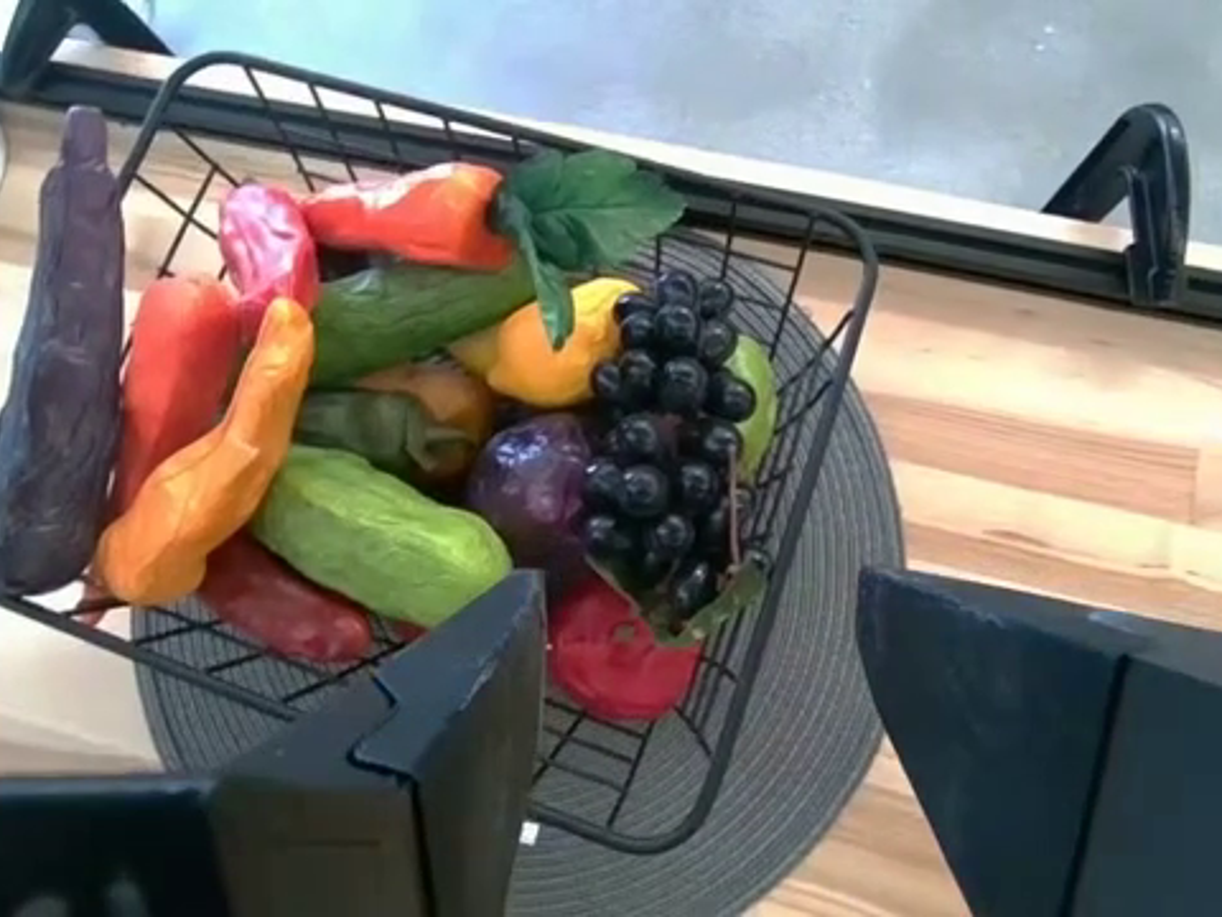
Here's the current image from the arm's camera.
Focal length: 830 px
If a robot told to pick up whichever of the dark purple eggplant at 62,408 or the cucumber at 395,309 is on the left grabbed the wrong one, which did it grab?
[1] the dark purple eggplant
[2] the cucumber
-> [2]
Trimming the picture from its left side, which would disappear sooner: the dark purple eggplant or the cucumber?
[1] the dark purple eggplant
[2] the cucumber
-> [1]
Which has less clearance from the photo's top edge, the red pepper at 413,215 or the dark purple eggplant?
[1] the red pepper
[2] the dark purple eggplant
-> [1]
